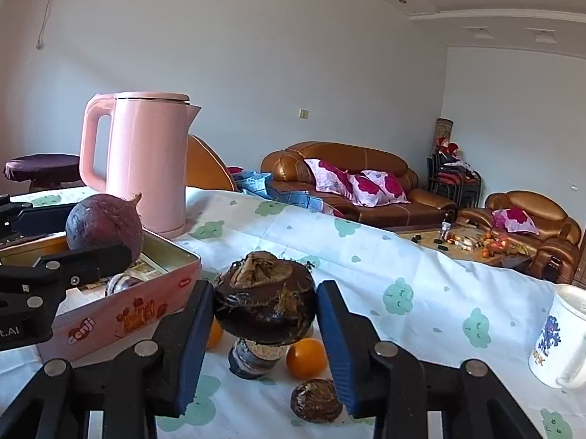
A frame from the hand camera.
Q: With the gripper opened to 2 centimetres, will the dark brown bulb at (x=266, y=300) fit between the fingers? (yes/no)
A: No
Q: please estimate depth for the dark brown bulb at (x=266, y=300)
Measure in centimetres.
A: 10.8 centimetres
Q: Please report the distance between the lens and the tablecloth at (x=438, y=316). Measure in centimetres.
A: 33.9 centimetres
